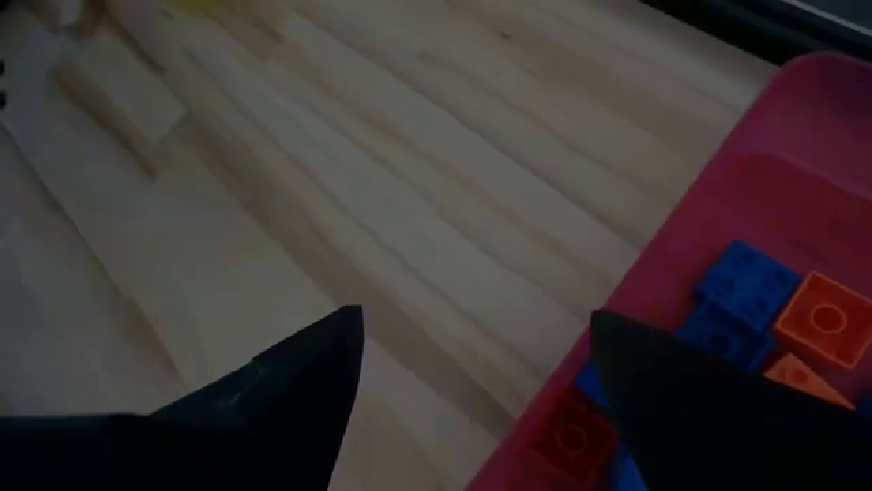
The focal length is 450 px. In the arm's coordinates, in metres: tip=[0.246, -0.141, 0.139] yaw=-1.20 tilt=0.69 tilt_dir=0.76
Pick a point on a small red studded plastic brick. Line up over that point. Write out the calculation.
Small red studded plastic brick: at (574, 442)
Going straight down, the gripper lands at: (539, 350)
Offset right in the picture ≈ 0.016 m
Offset up in the picture ≈ -0.045 m
Picture right, in the arm's axes = (cos(yaw), sin(yaw)) = (cos(-1.20), sin(-1.20)) = (0.362, -0.932)
Picture up, in the arm's axes = (-sin(yaw), cos(yaw)) = (0.932, 0.362)
Move = offset right × picture right + offset up × picture up = 0.016 × (0.362, -0.932) + (-0.045) × (0.932, 0.362) = (-0.036, -0.031) m
Target = tip + move = (0.246, -0.141) + (-0.036, -0.031) = (0.210, -0.172) m
Length of the move = √((-0.036)² + (-0.031)²) = 0.048 m
Lined up before the move (within 0.02 m)? 0.048 ≥ 0.02, so no
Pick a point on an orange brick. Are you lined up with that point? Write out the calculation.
Orange brick: at (824, 319)
Going straight down, the gripper lands at: (539, 350)
Offset right in the picture ≈ 0.129 m
Offset up in the picture ≈ 0.011 m
Picture right, in the arm's axes = (cos(yaw), sin(yaw)) = (cos(-1.20), sin(-1.20)) = (0.362, -0.932)
Picture up, in the arm's axes = (-sin(yaw), cos(yaw)) = (0.932, 0.362)
Move = offset right × picture right + offset up × picture up = 0.129 × (0.362, -0.932) + 0.011 × (0.932, 0.362) = (0.057, -0.116) m
Target = tip + move = (0.246, -0.141) + (0.057, -0.116) = (0.303, -0.257) m
Length of the move = √(0.057² + (-0.116)²) = 0.129 m
Lined up (within 0.02 m)? 0.129 ≥ 0.02, so no
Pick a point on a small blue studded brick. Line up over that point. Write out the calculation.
Small blue studded brick: at (750, 284)
Going straight down, the gripper lands at: (539, 350)
Offset right in the picture ≈ 0.102 m
Offset up in the picture ≈ 0.028 m
Picture right, in the arm's axes = (cos(yaw), sin(yaw)) = (cos(-1.20), sin(-1.20)) = (0.362, -0.932)
Picture up, in the arm's axes = (-sin(yaw), cos(yaw)) = (0.932, 0.362)
Move = offset right × picture right + offset up × picture up = 0.102 × (0.362, -0.932) + 0.028 × (0.932, 0.362) = (0.063, -0.085) m
Target = tip + move = (0.246, -0.141) + (0.063, -0.085) = (0.309, -0.226) m
Length of the move = √(0.063² + (-0.085)²) = 0.106 m
Lined up before the move (within 0.02 m)? 0.106 ≥ 0.02, so no
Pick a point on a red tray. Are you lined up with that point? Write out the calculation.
Red tray: at (780, 195)
Going straight down, the gripper lands at: (539, 350)
Offset right in the picture ≈ 0.129 m
Offset up in the picture ≈ 0.079 m
Picture right, in the arm's axes = (cos(yaw), sin(yaw)) = (cos(-1.20), sin(-1.20)) = (0.362, -0.932)
Picture up, in the arm's axes = (-sin(yaw), cos(yaw)) = (0.932, 0.362)
Move = offset right × picture right + offset up × picture up = 0.129 × (0.362, -0.932) + 0.079 × (0.932, 0.362) = (0.120, -0.092) m
Target = tip + move = (0.246, -0.141) + (0.120, -0.092) = (0.366, -0.233) m
Length of the move = √(0.120² + (-0.092)²) = 0.151 m
Lined up (within 0.02 m)? 0.151 ≥ 0.02, so no
